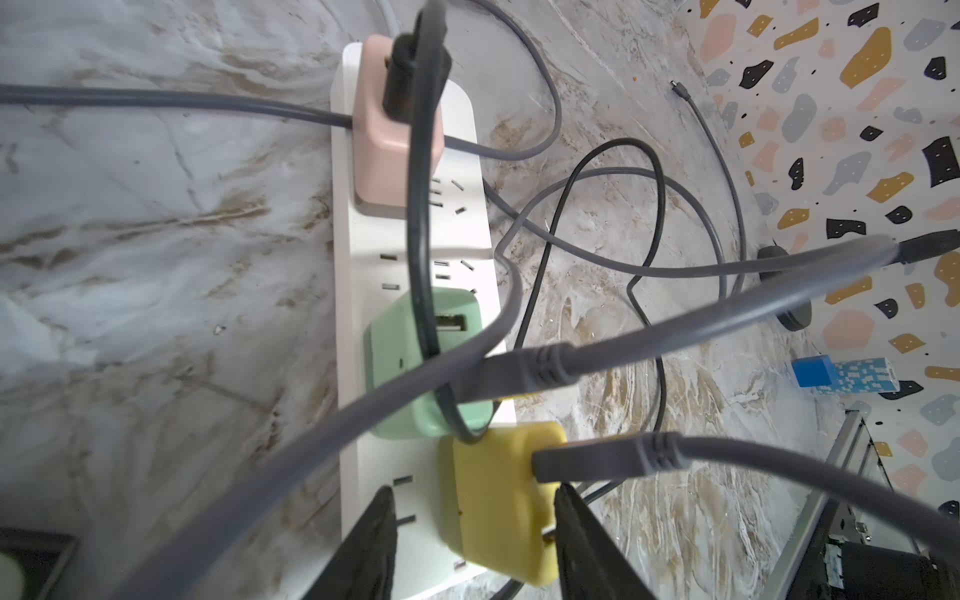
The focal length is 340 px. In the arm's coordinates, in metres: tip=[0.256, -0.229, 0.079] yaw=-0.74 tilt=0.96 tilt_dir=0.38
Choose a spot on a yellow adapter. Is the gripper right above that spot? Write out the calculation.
Yellow adapter: at (498, 519)
Where the gripper would land: (421, 489)
Gap right in the picture ≈ 0.009 m
Gap up in the picture ≈ -0.005 m
Picture right, in the arm's axes = (cos(yaw), sin(yaw)) = (cos(-0.74), sin(-0.74)) = (0.738, -0.674)
Picture up, in the arm's axes = (-sin(yaw), cos(yaw)) = (0.674, 0.738)
Move = gap right × picture right + gap up × picture up = 0.009 × (0.738, -0.674) + (-0.005) × (0.674, 0.738) = (0.003, -0.010) m
Goal = tip + move = (0.256, -0.229) + (0.003, -0.010) = (0.259, -0.239) m
Distance to move = √(0.003² + (-0.010)²) = 0.010 m
Lined up (within 0.02 m)? 0.010 < 0.02, so yes
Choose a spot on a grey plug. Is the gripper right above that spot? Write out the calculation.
Grey plug: at (598, 460)
Where the gripper would land: (421, 489)
Gap right in the picture ≈ 0.015 m
Gap up in the picture ≈ 0.011 m
Picture right, in the arm's axes = (cos(yaw), sin(yaw)) = (cos(-0.74), sin(-0.74)) = (0.738, -0.674)
Picture up, in the arm's axes = (-sin(yaw), cos(yaw)) = (0.674, 0.738)
Move = gap right × picture right + gap up × picture up = 0.015 × (0.738, -0.674) + 0.011 × (0.674, 0.738) = (0.018, -0.002) m
Goal = tip + move = (0.256, -0.229) + (0.018, -0.002) = (0.274, -0.231) m
Distance to move = √(0.018² + (-0.002)²) = 0.018 m
Lined up (within 0.02 m)? 0.018 < 0.02, so yes
